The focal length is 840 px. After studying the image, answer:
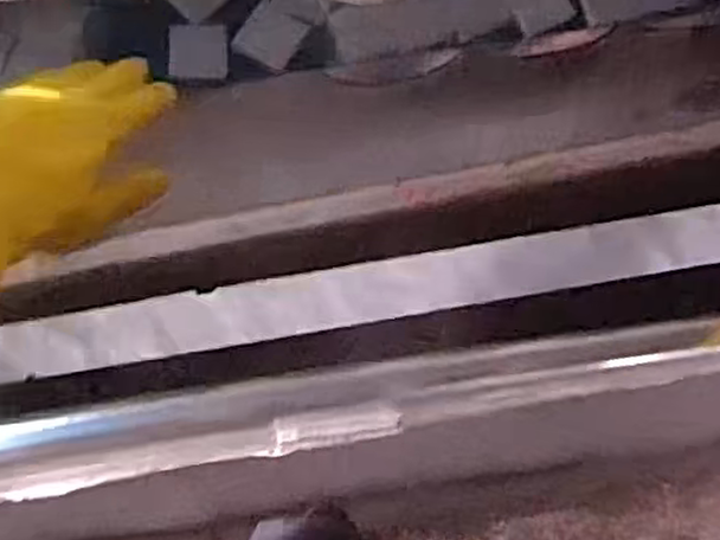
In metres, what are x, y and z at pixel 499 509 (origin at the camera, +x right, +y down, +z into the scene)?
(0.185, 0.320, 1.137)

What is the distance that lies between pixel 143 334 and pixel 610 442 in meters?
0.671

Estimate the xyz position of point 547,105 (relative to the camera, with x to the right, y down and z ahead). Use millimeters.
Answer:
(155, -136, 707)

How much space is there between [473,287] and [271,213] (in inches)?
34.23

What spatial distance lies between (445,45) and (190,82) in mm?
212

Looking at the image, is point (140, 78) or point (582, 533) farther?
point (582, 533)

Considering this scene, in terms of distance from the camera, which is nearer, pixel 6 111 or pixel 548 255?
pixel 6 111

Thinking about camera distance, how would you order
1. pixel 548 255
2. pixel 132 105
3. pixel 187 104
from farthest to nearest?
pixel 548 255
pixel 187 104
pixel 132 105

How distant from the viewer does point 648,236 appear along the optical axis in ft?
4.283

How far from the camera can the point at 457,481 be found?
1125 millimetres

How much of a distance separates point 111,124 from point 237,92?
0.686ft

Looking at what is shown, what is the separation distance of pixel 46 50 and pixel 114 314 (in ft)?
2.009

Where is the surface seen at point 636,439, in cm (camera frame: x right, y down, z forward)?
(36.3, 22.4, 113.5)

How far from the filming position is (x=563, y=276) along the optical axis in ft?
4.403

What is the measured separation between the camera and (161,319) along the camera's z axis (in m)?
1.239

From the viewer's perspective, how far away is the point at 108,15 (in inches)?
25.69

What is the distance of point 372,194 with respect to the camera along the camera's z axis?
1.740 ft

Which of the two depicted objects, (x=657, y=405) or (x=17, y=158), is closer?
(x=17, y=158)

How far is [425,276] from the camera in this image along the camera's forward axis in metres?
1.348

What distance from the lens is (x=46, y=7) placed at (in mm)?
644

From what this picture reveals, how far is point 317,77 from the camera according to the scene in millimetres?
696

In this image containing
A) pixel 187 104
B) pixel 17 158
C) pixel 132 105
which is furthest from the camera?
pixel 187 104

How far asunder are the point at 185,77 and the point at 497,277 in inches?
31.36
